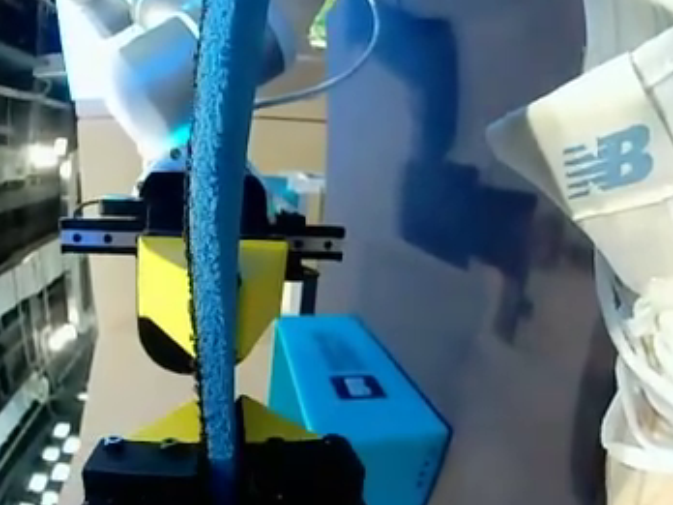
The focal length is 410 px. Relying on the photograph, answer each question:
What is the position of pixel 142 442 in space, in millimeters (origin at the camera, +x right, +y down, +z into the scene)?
(-36, 38, 68)

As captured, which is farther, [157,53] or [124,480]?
[157,53]

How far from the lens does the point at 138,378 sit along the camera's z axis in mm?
2325

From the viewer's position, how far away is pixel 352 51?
71.5 cm

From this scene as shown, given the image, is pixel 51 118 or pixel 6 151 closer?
pixel 6 151

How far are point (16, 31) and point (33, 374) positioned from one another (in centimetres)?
525.4

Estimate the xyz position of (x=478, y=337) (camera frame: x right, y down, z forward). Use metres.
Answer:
(0.133, 0.075, 0.353)

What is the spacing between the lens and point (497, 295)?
32.9 centimetres

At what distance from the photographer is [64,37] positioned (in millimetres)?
1399

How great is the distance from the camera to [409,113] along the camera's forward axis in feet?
1.653

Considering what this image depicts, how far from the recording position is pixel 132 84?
27.6 cm

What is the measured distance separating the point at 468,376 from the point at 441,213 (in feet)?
0.557

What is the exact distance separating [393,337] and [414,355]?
2.65 inches

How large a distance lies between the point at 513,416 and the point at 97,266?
261.7cm

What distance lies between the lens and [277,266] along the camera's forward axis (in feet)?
0.400

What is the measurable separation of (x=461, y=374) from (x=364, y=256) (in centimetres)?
33.5

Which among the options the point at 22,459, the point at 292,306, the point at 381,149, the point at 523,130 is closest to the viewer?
the point at 523,130

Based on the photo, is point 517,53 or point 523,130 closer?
point 523,130

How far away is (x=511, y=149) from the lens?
0.298 ft

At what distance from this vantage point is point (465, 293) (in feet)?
1.250

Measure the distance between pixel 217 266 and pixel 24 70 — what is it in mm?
6295

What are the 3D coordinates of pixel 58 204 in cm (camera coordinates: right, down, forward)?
(-434.2, -77.6, 536.3)

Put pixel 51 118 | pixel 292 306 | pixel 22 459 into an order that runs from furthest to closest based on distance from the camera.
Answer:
pixel 51 118 > pixel 22 459 > pixel 292 306
